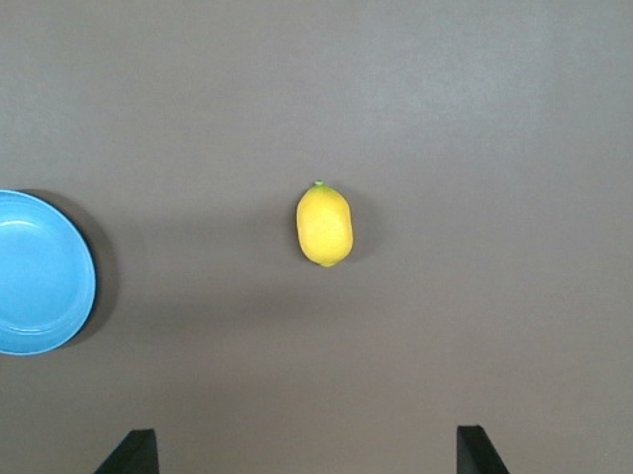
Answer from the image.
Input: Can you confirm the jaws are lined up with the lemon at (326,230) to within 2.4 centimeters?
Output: No.
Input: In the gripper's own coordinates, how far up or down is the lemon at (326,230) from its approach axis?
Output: 36 millimeters up.
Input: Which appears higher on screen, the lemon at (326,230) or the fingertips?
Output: The lemon at (326,230).
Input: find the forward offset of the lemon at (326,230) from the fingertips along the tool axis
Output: Around 373 millimeters.
